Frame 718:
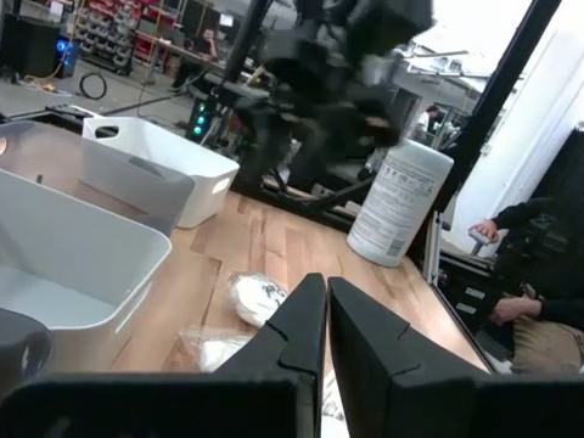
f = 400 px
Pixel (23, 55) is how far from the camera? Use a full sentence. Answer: Pixel (23, 55) has a depth from the camera of 334.9 centimeters.
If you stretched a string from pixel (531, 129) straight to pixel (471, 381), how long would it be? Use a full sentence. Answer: Pixel (531, 129) and pixel (471, 381) sit about 457.0 centimeters from each other.
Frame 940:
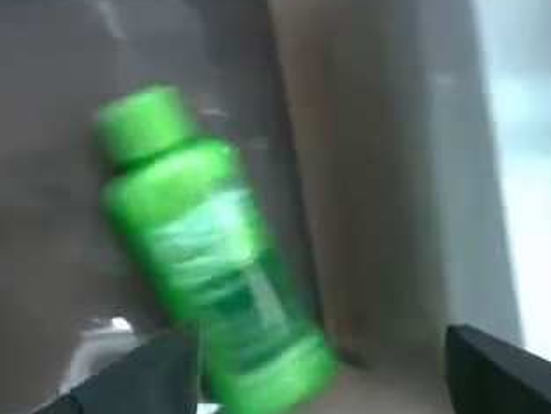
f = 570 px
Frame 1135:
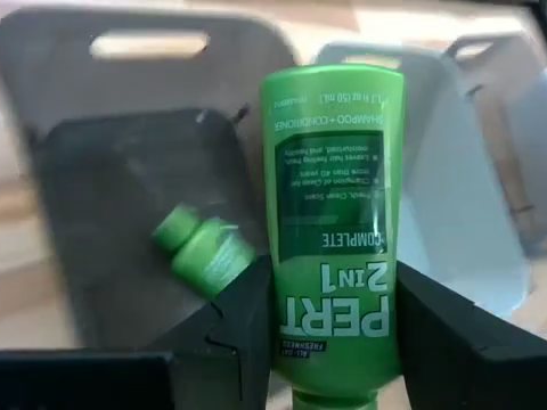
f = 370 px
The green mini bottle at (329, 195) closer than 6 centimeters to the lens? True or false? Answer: False
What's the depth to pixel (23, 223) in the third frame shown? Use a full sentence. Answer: The z-distance from the camera to pixel (23, 223) in the third frame shown is 20.2 centimeters.
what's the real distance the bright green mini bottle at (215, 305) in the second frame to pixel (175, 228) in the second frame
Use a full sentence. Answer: The 3D distance between the bright green mini bottle at (215, 305) in the second frame and pixel (175, 228) in the second frame comes to 2.4 centimeters.
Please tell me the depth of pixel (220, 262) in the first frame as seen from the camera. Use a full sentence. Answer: The scene depth at pixel (220, 262) in the first frame is 52.7 centimeters.
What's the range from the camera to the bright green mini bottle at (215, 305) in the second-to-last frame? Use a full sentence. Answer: The camera is separated from the bright green mini bottle at (215, 305) in the second-to-last frame by 15.4 centimeters.
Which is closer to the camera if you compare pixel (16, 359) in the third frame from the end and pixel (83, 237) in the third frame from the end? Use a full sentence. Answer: Measured from the camera, the closer of pixel (16, 359) in the third frame from the end and pixel (83, 237) in the third frame from the end is pixel (16, 359) in the third frame from the end.
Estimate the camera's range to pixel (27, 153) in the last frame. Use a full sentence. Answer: By my estimate, pixel (27, 153) in the last frame is 20.9 centimeters from the camera.
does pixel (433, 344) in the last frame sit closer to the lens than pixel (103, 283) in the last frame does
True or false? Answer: True
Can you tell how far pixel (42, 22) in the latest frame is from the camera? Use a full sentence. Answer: By my estimate, pixel (42, 22) in the latest frame is 16.0 centimeters from the camera.
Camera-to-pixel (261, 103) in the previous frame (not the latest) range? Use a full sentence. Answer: Pixel (261, 103) in the previous frame (not the latest) is at a depth of 19.7 centimeters.
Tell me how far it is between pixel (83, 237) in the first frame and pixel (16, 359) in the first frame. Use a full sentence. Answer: The 3D distance between pixel (83, 237) in the first frame and pixel (16, 359) in the first frame comes to 18.5 centimeters.
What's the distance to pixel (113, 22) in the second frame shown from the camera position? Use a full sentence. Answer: The picture puts pixel (113, 22) in the second frame shown at a depth of 17.8 centimeters.
